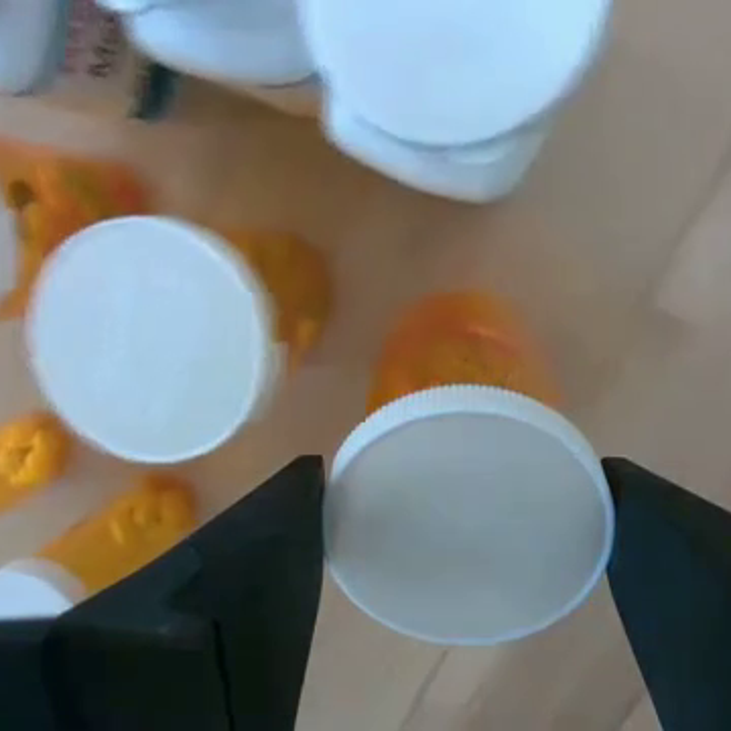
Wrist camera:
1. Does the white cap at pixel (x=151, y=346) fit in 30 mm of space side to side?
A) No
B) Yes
A
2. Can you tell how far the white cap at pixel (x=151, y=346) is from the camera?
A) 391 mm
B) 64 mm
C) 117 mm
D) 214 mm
C
